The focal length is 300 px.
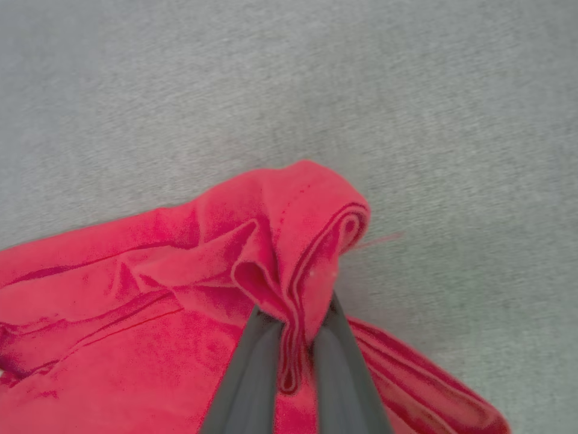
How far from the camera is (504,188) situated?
130 millimetres

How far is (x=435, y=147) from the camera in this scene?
0.14m

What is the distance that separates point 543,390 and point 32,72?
35.6cm

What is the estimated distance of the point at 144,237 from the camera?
159mm

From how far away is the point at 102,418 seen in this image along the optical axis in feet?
0.53

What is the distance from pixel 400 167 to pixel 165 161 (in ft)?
0.42

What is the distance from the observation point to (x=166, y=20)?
0.585 feet

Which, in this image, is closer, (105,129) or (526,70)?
(526,70)

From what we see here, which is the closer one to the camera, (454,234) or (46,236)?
(454,234)

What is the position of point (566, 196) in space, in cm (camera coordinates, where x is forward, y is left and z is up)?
(12.4, -12.0, 0.9)

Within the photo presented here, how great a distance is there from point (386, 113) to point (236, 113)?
0.08m

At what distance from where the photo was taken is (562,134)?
126 mm

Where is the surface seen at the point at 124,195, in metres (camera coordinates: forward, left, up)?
(0.173, 0.097, 0.013)

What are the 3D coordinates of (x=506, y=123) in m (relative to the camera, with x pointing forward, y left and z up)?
(0.132, -0.099, 0.042)

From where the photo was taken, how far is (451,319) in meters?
0.13

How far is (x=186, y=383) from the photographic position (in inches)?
5.86

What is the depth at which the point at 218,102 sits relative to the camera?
0.16m

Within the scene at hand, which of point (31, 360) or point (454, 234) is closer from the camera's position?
point (454, 234)

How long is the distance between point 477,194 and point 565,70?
0.226ft

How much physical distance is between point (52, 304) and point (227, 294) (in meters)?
0.11

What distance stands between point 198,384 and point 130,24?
0.22m
